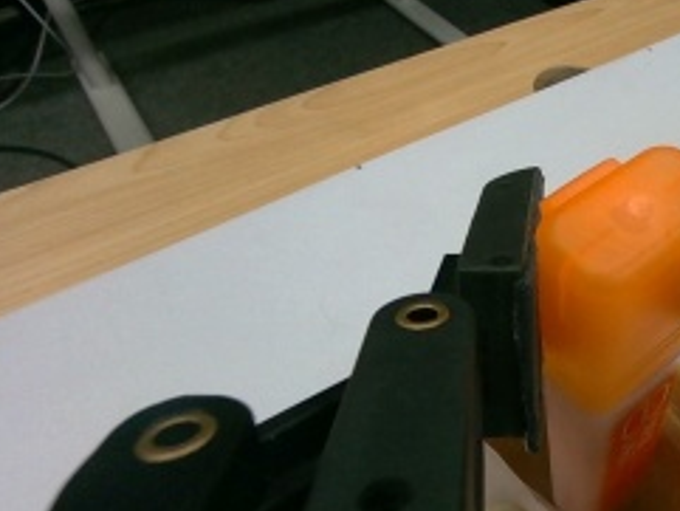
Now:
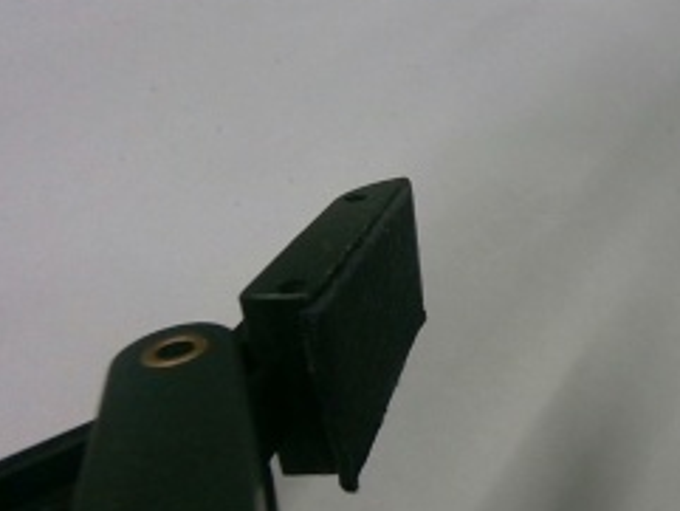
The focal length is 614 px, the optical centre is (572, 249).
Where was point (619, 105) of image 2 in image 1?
out of view
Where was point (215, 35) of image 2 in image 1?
out of view
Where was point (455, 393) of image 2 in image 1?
out of view
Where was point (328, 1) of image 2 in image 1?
out of view
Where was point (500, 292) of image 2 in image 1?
out of view
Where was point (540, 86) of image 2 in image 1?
out of view
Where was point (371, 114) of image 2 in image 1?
out of view
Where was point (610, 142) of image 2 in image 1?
out of view
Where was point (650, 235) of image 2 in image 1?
out of view
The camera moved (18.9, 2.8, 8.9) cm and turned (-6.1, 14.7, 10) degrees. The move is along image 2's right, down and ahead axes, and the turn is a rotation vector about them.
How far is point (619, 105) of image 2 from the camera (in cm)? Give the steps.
Match in image 1: out of view, so can't triangulate
Depth by eye ≈ 22.7 cm
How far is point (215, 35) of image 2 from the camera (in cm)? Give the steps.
Match in image 1: out of view, so can't triangulate
Depth by eye ≈ 21.5 cm
